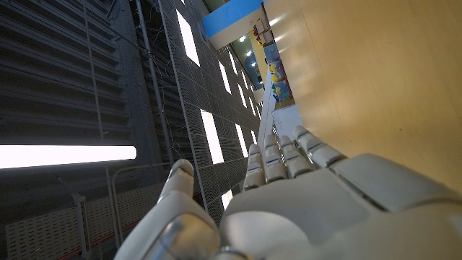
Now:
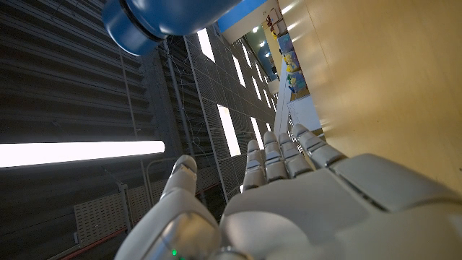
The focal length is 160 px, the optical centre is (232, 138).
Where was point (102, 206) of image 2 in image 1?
[49, 224]
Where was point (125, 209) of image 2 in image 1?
[81, 227]
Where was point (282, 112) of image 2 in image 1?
[267, 120]
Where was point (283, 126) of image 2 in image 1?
[267, 134]
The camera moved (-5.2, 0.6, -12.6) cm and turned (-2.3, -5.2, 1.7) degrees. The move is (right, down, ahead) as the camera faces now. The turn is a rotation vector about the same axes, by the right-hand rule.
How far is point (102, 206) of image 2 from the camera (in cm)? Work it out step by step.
In image 1: (49, 224)
Lens distortion: small, but non-square pixels can throw off triangulation
Depth ≈ 148.6 cm
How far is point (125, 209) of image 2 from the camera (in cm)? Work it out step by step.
In image 1: (81, 227)
Lens distortion: small, but non-square pixels can throw off triangulation
Depth ≈ 161.1 cm
